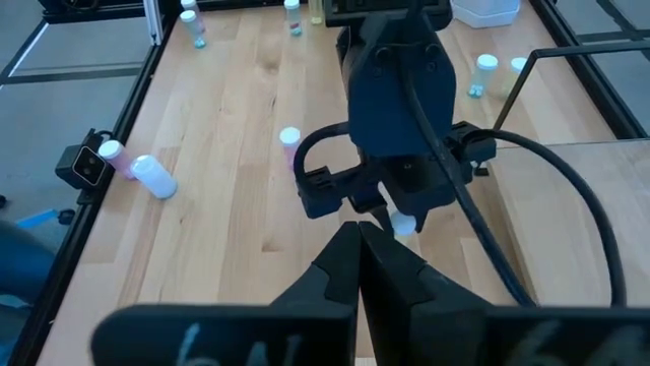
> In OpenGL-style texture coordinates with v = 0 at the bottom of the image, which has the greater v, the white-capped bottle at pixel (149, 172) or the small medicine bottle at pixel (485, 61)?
the small medicine bottle
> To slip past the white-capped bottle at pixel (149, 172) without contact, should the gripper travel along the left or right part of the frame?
right
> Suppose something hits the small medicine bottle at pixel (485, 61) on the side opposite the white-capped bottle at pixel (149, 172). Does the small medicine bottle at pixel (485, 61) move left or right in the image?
left
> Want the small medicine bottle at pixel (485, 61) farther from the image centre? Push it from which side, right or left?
left
